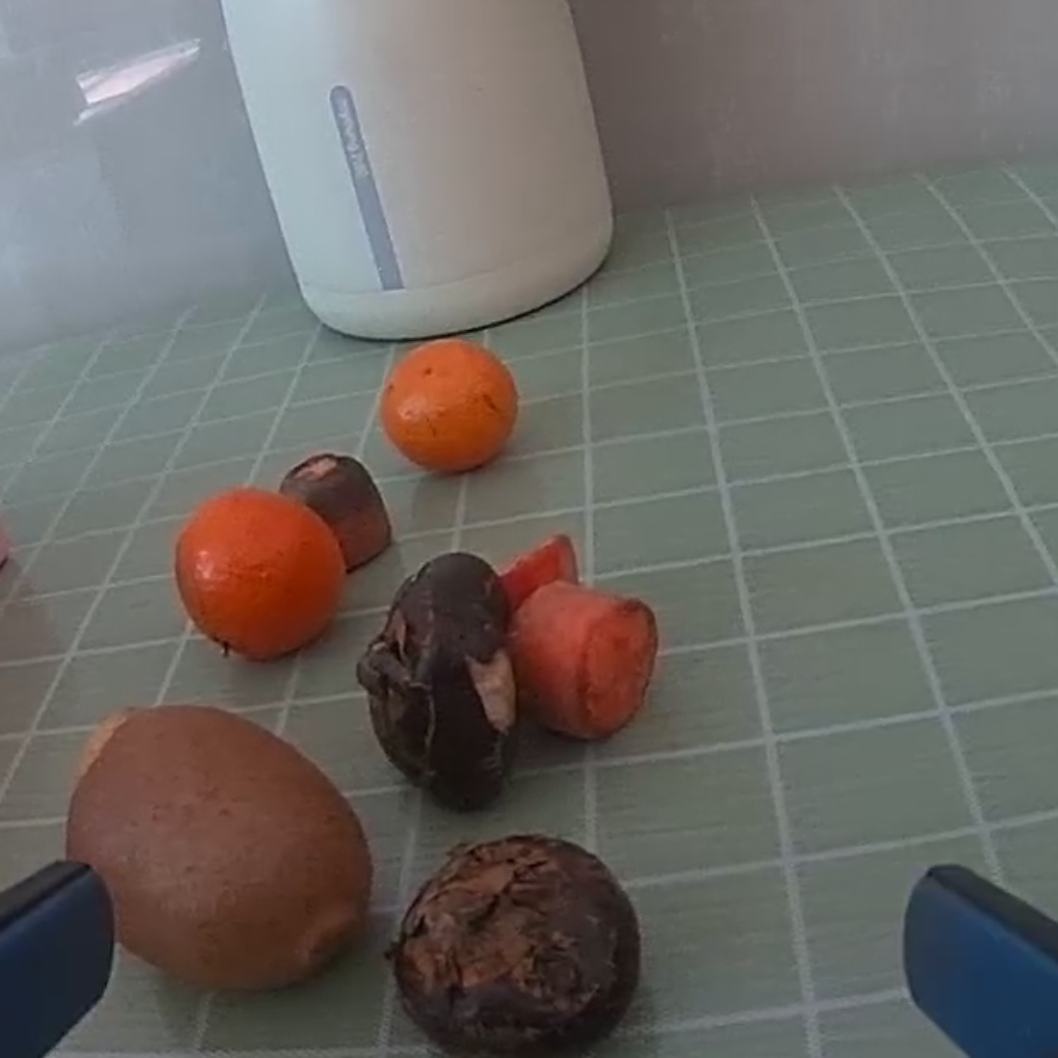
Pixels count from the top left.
**Dragging the kiwi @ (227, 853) to the right in the image: toward the centre or away from the centre?**
toward the centre

**On the horizontal interval spanning the centers of the kiwi and the white jug, which end, left or right, is the white jug at?**
right

**Which wording, closer to or farther from, turns 'the white jug is ___ the lens than the dark wrinkled fruit @ (519, 950)' into an incorrect statement?**
closer to

**With pixel rows counted downward from the top edge, which has the larger row number, the white jug or the dark wrinkled fruit @ (519, 950)?**
the dark wrinkled fruit

